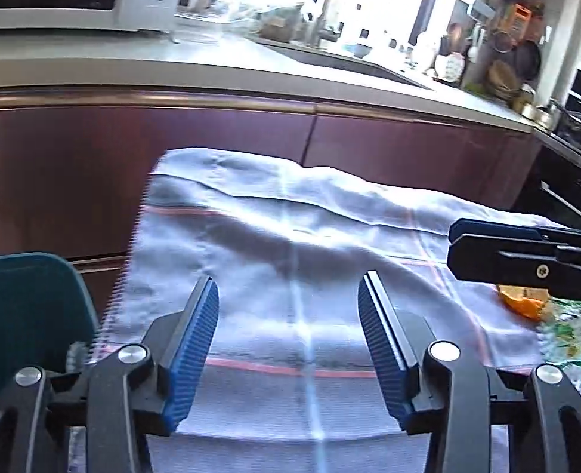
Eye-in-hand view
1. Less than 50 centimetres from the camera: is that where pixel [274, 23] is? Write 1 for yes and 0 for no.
0
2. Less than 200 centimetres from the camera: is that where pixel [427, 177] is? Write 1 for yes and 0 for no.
1
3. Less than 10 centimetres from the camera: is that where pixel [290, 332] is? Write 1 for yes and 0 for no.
0
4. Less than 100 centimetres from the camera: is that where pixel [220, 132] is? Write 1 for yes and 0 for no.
1
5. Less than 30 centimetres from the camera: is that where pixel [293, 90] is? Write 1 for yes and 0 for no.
0
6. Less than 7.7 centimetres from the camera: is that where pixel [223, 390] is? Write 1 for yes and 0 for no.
0
